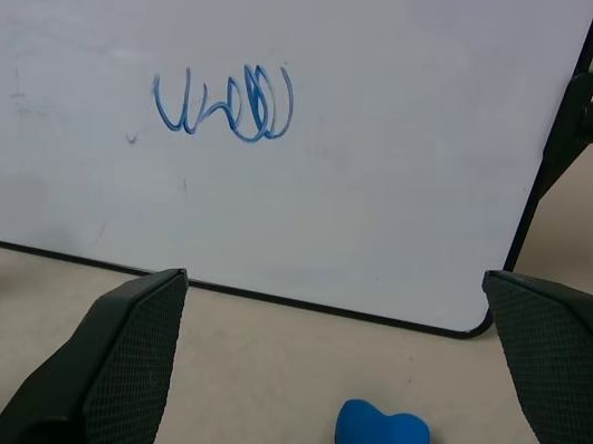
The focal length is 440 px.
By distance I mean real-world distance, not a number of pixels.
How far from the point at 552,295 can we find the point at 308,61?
121 millimetres

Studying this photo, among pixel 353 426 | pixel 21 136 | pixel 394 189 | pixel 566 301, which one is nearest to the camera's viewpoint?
pixel 566 301

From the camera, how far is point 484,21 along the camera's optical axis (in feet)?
0.488

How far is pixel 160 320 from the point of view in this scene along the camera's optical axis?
0.083m

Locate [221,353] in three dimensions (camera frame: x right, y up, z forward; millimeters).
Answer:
(-33, -58, 193)

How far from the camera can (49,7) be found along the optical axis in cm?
17.8

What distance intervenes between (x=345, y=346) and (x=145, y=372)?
13.8 centimetres

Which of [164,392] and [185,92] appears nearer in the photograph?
[164,392]

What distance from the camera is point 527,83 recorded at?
15.4 centimetres

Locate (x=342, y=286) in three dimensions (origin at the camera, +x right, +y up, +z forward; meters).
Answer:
(0.021, -0.030, 0.204)

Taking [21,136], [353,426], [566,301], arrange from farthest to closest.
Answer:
[21,136], [353,426], [566,301]

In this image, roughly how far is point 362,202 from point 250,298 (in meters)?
0.077

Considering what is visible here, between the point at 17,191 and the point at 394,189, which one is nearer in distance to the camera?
the point at 394,189

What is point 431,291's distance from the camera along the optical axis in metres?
0.196

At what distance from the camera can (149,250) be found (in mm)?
220

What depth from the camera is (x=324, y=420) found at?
0.171m

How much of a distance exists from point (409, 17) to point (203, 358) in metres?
0.157

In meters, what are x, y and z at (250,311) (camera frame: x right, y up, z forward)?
(-0.022, -0.044, 0.214)

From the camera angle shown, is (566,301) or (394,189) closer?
(566,301)

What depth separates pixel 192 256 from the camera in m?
0.215

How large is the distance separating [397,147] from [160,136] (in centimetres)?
10.0

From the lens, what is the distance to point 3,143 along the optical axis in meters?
0.210

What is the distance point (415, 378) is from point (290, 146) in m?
0.112
